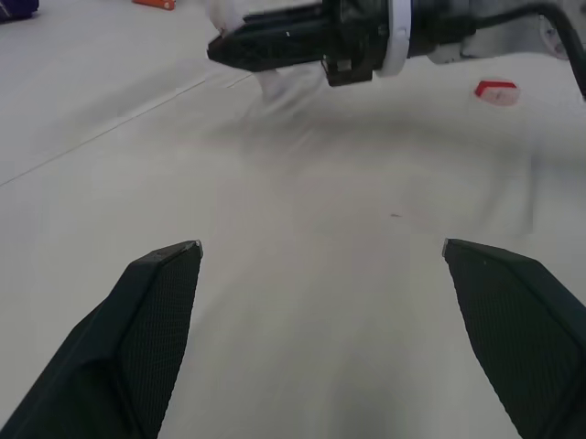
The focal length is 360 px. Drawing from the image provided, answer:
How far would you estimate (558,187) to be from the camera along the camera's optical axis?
261 mm

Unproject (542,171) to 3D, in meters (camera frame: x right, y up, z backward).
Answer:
(0.190, 0.037, -0.275)

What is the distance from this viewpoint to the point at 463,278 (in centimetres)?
9.5

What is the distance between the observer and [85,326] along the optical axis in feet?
0.208

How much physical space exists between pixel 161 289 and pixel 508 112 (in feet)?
1.217

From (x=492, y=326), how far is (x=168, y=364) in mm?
71

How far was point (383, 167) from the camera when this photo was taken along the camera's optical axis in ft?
0.878

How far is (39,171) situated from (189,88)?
0.509 feet

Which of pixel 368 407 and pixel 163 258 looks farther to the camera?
pixel 368 407

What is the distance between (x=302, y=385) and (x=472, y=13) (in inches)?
8.91

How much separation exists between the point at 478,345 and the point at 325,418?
0.262ft

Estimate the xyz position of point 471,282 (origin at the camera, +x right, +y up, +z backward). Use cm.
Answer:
(4.4, -1.6, -9.1)

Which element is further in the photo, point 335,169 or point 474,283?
point 335,169

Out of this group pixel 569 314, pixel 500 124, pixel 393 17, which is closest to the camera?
pixel 569 314

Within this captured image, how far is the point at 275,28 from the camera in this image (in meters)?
0.225

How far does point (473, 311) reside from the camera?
3.49 inches

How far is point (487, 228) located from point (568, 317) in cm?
18.3

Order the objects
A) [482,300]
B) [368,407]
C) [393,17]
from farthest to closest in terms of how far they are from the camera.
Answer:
[393,17], [368,407], [482,300]

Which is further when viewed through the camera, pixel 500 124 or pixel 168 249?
pixel 500 124

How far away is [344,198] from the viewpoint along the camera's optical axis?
24.2cm

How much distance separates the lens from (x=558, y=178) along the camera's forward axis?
10.61 inches

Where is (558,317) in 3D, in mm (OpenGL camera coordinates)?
(46, -17, -62)

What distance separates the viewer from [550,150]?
0.297 meters
